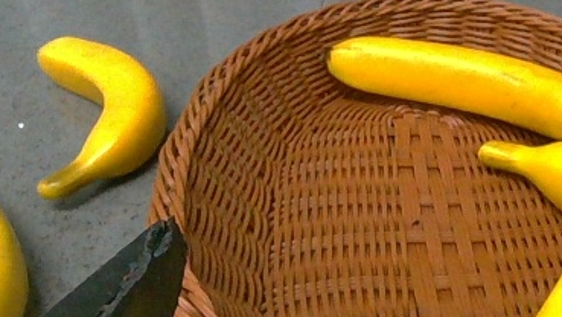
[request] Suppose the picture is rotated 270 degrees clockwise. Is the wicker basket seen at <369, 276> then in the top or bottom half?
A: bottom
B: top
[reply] B
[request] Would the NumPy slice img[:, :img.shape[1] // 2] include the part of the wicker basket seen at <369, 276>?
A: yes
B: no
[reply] B
